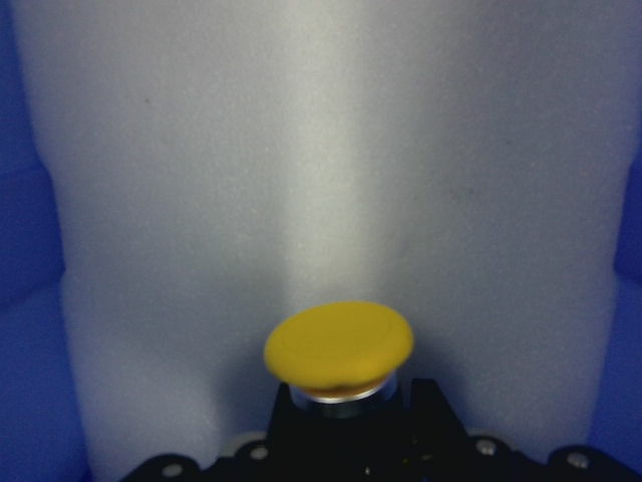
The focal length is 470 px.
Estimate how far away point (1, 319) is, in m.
0.123
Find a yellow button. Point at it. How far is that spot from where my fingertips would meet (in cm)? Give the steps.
Where the fingertips would meet: at (357, 409), depth ≈ 16.0 cm
Yellow button: at (342, 345), depth ≈ 12.5 cm
Ahead = object depth − fingertip depth = 12.5 − 16.0 = -3.5 cm
Right of the fingertips ≈ -0.7 cm
Down from the fingertips ≈ -3.0 cm
Distance = √(ahead² + right² + down²) = √((-3.5)² + (-0.7)² + (-3.0)²) = 4.7 cm
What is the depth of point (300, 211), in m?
0.141
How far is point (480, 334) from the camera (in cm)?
15.1
